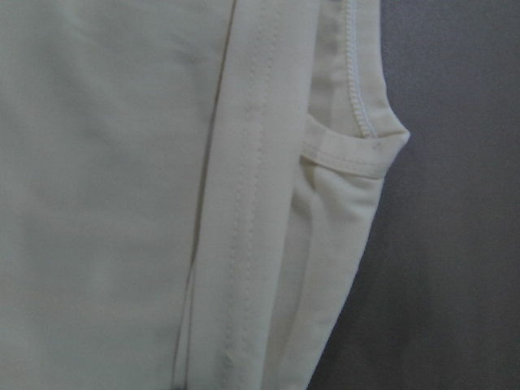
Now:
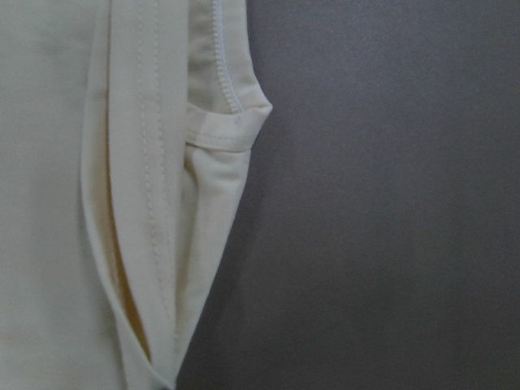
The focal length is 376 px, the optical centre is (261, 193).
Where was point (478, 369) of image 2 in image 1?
out of view
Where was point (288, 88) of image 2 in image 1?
[427, 110]
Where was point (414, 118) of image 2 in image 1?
out of view
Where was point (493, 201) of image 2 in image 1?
out of view
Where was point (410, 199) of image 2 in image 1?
out of view
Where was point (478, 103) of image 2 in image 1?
out of view
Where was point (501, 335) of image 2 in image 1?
out of view
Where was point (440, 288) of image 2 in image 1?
out of view
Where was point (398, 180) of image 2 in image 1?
out of view
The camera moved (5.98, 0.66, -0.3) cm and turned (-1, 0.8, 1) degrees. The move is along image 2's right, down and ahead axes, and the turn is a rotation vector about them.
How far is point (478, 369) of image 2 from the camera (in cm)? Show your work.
Match in image 1: out of view, so can't triangulate
Depth ≈ 16.6 cm
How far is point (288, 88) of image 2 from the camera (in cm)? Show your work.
Match in image 1: (427, 110)
Lens distortion: small
Without the rotation = (427, 110) rotated by (1, -0.8, -1) degrees = (420, 101)
Parallax in x = 420 - 288 = 132 px
Pixels from centre = 420 - 261 = 159 px
Depth = (focal length * move right - pixels from centre * move ahead) / parallax = (376 * 5.98 - 159 * (-0.3)) / 132 = (2248.48 - (-47.7)) / 132 = 2296.18 / 132 = 17.4 cm
